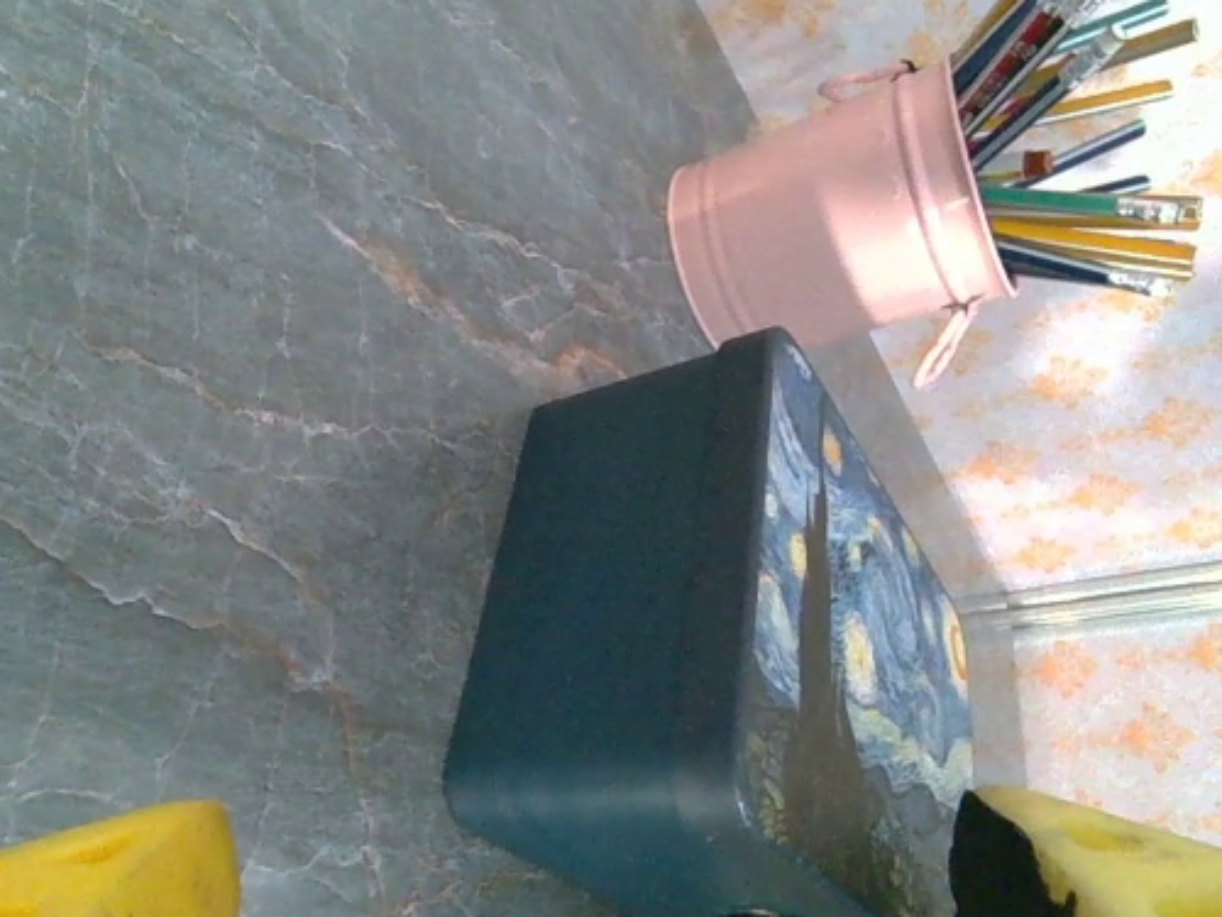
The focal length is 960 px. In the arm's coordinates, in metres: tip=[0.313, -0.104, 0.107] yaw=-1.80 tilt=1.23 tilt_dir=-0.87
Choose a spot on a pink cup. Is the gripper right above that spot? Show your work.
Pink cup: pixel (832, 228)
Where the gripper would land: (38, 861)
Error right in the picture ≈ 0.209 m
Error up in the picture ≈ 0.222 m
Picture right, in the arm's axes = (cos(yaw), sin(yaw)) = (cos(-1.80), sin(-1.80)) = (-0.227, -0.974)
Picture up, in the arm's axes = (-sin(yaw), cos(yaw)) = (0.974, -0.227)
Move = error right × picture right + error up × picture up = 0.209 × (-0.227, -0.974) + 0.222 × (0.974, -0.227) = (0.169, -0.254) m
Target = tip + move = (0.313, -0.104) + (0.169, -0.254) = (0.482, -0.358) m
Length of the move = √(0.169² + (-0.254)²) = 0.305 m
Lined up (within 0.02 m)? 0.305 ≥ 0.02, so no
